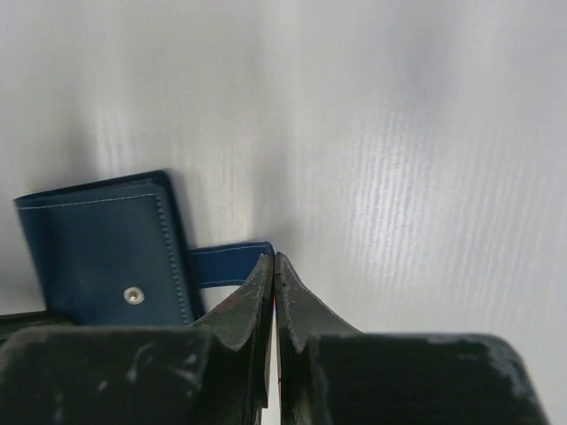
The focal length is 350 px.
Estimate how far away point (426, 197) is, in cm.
16.5
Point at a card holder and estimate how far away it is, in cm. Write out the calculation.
Pixel: (107, 243)
Endpoints: (38, 277), (184, 240)
Apparent span = √((184 − 38)² + (277 − 240)²) = 151 px
Actual span ≈ 7.5 cm
Depth = focal length × actual span / apparent span = 350 × 7.5 / 151 = 17.4 cm
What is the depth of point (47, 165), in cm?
17.0
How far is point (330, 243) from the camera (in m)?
0.173
